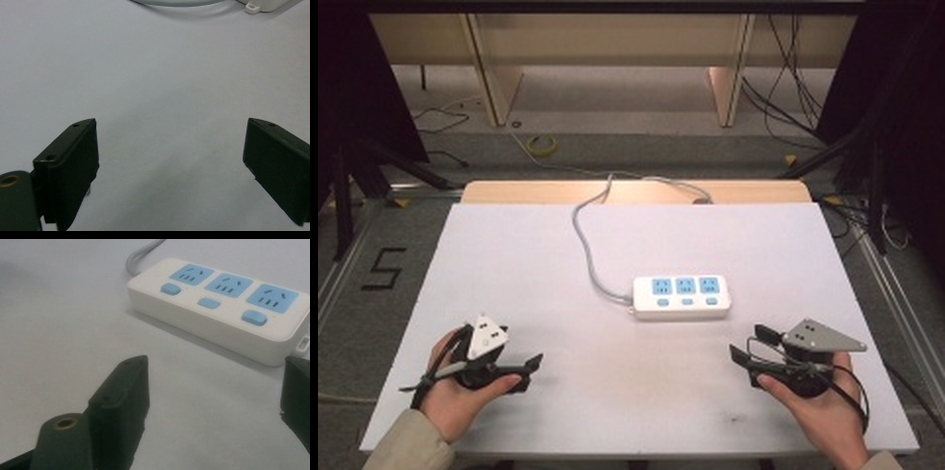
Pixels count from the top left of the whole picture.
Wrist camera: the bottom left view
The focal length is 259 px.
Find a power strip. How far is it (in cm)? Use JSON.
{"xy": [221, 308], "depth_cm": 21.2}
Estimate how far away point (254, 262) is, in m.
0.33
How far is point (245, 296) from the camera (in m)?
0.22
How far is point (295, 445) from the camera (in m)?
0.16
